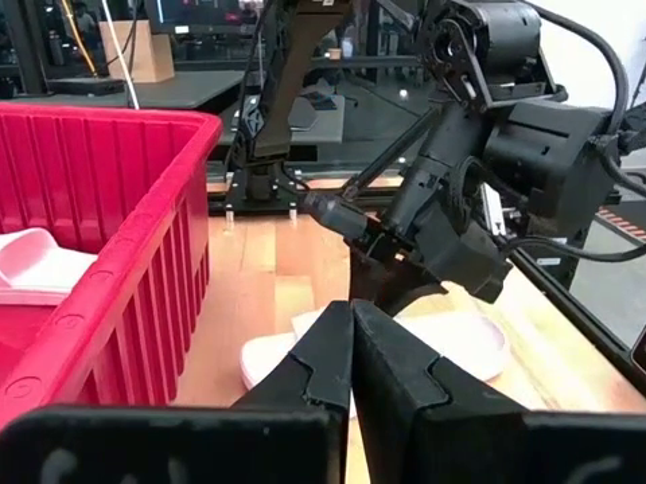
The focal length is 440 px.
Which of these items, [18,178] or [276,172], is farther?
[276,172]

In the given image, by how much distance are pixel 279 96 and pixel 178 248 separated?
33.2 centimetres

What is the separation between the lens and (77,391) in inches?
5.33

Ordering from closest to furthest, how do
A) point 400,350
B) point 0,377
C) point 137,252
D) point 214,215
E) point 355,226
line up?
point 400,350 → point 137,252 → point 355,226 → point 0,377 → point 214,215

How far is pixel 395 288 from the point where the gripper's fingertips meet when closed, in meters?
0.264

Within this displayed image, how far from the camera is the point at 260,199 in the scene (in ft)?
2.502

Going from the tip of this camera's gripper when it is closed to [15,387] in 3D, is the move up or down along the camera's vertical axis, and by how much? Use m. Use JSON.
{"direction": "down", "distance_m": 0.023}

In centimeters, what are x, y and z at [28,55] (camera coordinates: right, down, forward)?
(-74.4, -47.2, 106.3)

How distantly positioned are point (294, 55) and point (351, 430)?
1.440ft

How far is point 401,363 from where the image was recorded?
0.234 feet

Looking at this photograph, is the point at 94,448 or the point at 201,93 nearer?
the point at 94,448

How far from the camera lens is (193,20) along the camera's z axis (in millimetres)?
959

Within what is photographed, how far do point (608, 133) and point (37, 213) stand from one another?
1.968 ft

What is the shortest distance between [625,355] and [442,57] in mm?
346

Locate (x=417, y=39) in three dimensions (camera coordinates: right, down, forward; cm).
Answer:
(7.2, -15.5, 33.7)

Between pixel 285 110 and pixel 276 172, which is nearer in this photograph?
pixel 285 110

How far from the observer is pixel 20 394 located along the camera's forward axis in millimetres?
121

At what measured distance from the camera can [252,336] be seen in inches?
18.44

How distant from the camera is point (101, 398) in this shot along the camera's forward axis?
182 mm

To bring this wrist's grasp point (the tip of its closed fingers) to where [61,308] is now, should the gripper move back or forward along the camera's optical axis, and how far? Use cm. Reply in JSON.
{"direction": "forward", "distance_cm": 4.9}

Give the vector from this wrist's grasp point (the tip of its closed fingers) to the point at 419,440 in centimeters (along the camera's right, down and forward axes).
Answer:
(0.7, 0.5, -5.4)

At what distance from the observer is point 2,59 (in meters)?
2.908

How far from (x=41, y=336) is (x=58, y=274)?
1.343 feet

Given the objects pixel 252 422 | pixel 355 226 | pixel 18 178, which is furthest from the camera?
pixel 18 178

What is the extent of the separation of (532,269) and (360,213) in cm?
37.4

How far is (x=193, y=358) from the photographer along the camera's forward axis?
17.12 inches

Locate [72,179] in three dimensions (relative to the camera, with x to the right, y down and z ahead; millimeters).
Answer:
(-308, -77, 518)
